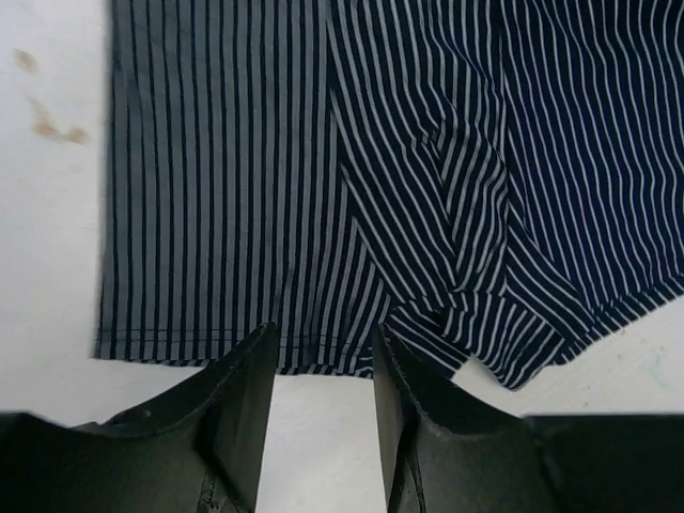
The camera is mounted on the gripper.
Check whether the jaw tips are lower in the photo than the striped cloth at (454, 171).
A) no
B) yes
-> B
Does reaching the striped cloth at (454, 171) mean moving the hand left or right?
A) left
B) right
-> B
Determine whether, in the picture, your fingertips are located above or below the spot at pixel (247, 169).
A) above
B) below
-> B
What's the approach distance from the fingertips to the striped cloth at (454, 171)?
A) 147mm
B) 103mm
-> B
